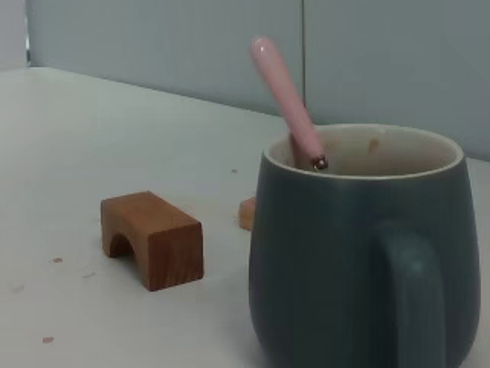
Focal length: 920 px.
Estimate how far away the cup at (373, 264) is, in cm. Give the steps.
True size ~ 8.8 cm
Endpoints: (251, 259), (478, 270)
Size in the image = sqrt((478 - 251)**2 + (270 - 259)**2) = 227 px
Distance = focal length * true size / size in the image = 920 * 8.8 / 227 = 35.7 cm
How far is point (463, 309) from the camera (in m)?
0.35
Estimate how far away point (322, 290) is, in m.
0.34
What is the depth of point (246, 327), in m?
0.41
